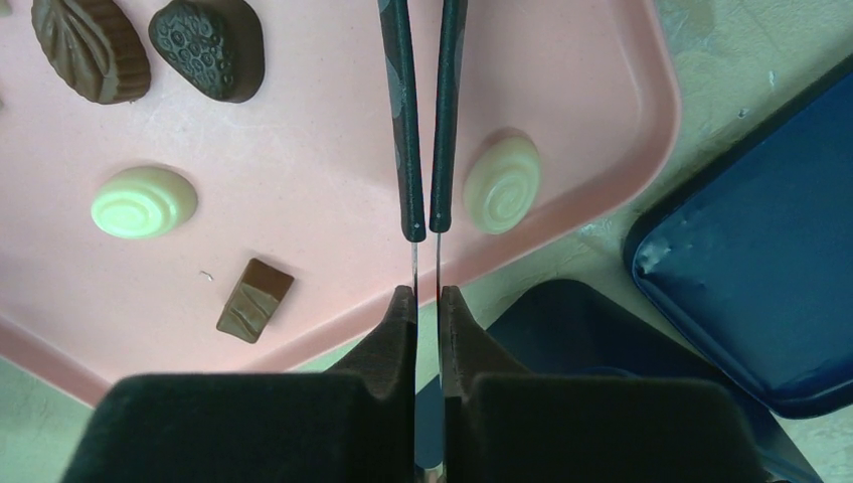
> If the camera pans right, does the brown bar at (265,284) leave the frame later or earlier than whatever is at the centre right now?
earlier
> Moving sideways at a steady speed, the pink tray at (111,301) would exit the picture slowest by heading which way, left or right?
right
